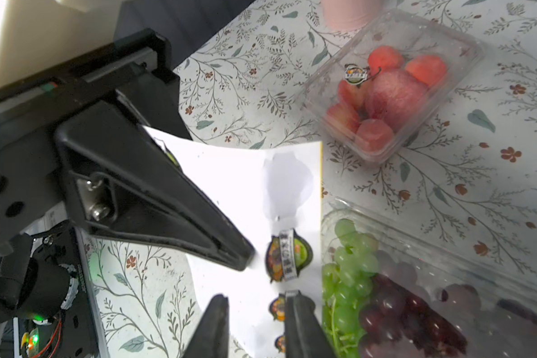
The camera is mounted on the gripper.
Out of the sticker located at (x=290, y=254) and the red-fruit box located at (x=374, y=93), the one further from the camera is the red-fruit box.
